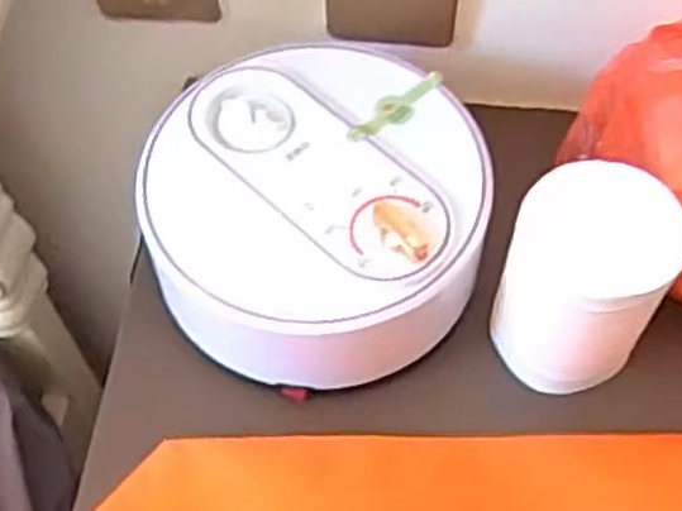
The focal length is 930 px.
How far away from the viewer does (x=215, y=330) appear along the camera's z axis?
21.84 inches

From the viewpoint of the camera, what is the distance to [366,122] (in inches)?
21.59

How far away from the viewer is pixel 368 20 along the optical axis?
0.61m

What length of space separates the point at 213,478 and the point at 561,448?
0.19 meters

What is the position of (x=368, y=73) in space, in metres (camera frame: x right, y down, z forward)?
(0.017, -0.111, 0.568)

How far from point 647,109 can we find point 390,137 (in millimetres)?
152

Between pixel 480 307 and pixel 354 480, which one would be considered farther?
pixel 480 307

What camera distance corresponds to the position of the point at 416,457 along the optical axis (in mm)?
522

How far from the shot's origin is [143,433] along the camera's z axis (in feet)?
1.80

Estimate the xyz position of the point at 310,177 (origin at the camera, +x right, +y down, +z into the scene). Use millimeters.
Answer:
(-17, -44, 524)

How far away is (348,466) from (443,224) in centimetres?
14.4

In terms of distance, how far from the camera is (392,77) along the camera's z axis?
22.29 inches

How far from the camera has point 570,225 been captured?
48.9 cm

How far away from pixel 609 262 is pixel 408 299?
107 millimetres

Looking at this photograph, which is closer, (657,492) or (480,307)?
(657,492)

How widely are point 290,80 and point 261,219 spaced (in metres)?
0.10

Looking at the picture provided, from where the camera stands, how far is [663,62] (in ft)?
1.83

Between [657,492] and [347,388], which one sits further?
[347,388]

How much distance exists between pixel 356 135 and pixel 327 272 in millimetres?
91

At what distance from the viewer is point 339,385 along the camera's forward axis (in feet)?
1.79

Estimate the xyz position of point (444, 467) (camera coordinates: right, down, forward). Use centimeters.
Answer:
(5.8, 11.9, 52.1)
